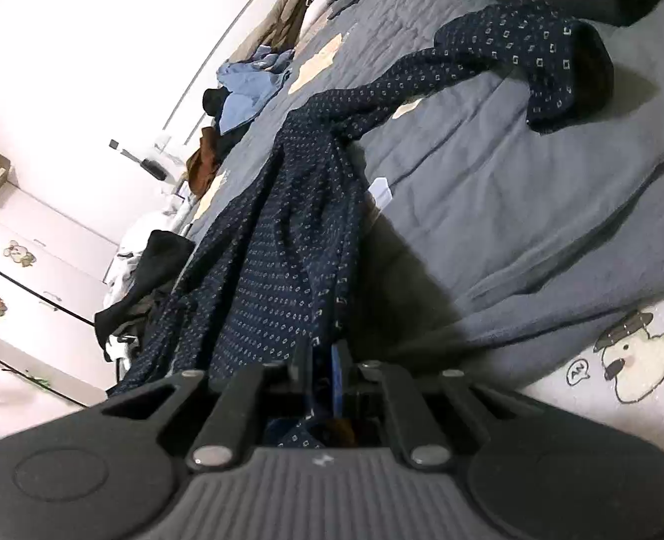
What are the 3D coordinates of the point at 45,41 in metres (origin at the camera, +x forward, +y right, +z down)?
(1.418, -1.739, -1.378)

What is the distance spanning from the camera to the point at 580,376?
156mm

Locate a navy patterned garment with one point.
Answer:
(276, 244)

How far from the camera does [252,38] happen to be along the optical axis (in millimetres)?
1395

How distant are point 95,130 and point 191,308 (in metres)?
2.100

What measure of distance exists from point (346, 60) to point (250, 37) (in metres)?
1.091

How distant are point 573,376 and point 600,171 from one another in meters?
0.113

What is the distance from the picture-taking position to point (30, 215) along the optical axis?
2.103 meters

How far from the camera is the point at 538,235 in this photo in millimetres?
189

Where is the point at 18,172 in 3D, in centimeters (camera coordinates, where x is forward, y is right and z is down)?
(201.5, -240.6, -72.8)

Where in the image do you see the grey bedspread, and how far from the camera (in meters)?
[501, 204], 0.218 meters

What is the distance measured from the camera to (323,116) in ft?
1.602

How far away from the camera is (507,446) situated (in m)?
0.058

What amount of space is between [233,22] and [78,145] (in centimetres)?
137.5

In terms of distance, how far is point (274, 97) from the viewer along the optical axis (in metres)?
1.098

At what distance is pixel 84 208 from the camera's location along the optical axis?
234.7cm

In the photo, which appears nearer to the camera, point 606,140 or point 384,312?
point 606,140

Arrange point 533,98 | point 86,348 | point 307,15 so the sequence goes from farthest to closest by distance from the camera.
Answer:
point 86,348
point 307,15
point 533,98

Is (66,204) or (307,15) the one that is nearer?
(307,15)
